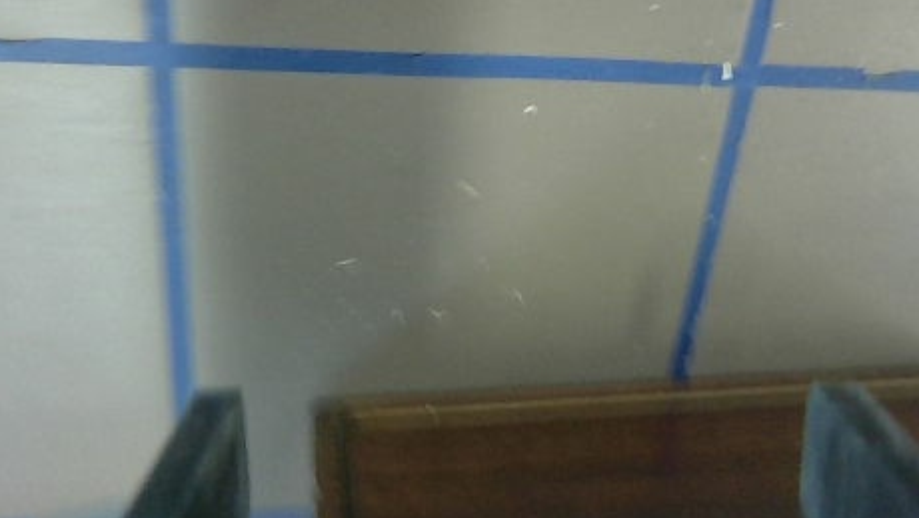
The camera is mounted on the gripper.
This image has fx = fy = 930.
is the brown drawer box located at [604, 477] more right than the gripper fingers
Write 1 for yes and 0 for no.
1
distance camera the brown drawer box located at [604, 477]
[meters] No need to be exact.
Looks like 0.40 meters.
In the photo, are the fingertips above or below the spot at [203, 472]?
In the photo, the fingertips are above the spot at [203, 472].
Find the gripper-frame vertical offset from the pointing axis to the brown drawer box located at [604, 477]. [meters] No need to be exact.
About 0.14 meters down.
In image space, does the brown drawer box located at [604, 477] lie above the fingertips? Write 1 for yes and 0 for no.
0.
